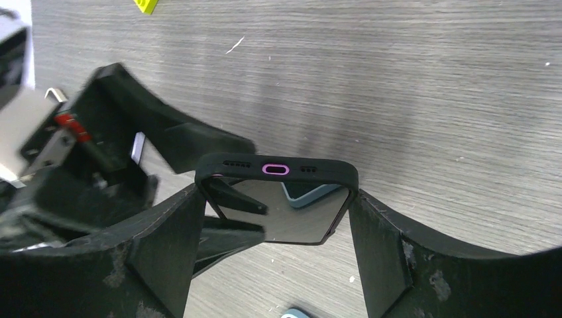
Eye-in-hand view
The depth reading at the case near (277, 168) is 121 millimeters.
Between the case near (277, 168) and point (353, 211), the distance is 44 millimeters.
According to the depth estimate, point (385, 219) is 96 millimeters from the camera.
